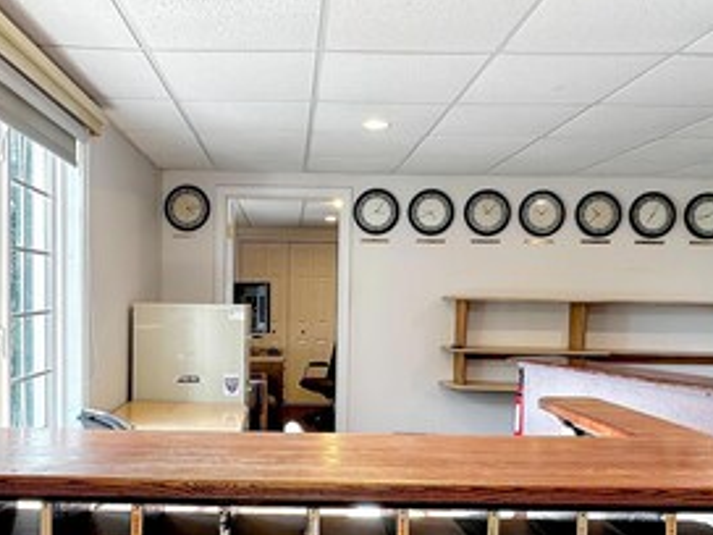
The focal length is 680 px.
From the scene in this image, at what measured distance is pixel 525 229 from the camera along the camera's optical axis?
5006mm

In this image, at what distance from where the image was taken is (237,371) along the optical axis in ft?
12.8

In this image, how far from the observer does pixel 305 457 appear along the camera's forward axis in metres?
1.17

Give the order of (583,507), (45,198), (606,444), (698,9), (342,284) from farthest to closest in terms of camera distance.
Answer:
(342,284) > (45,198) > (698,9) > (606,444) > (583,507)

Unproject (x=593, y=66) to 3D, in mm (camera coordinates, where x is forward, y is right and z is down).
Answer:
(2684, 849, -728)

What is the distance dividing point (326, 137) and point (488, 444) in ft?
8.77

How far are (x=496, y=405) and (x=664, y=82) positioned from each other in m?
2.78

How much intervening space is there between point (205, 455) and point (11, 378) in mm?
1540

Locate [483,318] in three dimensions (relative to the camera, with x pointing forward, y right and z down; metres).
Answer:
(4.99, 0.87, 0.39)

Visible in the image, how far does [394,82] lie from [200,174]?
7.40ft

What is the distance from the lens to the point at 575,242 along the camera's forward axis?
504 cm

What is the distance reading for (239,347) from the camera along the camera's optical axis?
3887 mm

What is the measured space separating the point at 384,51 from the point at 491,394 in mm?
3214

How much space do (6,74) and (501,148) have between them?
110 inches

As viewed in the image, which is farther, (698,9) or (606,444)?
(698,9)

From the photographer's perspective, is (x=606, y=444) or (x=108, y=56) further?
(x=108, y=56)

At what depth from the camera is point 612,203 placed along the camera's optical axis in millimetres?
5058

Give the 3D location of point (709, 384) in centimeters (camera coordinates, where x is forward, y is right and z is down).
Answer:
(278, 134, 47)

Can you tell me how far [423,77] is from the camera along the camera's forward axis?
275cm

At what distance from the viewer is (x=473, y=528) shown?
1.25 m

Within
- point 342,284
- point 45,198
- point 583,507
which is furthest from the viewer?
point 342,284

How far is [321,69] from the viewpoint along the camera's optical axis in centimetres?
262

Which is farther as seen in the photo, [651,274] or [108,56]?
[651,274]
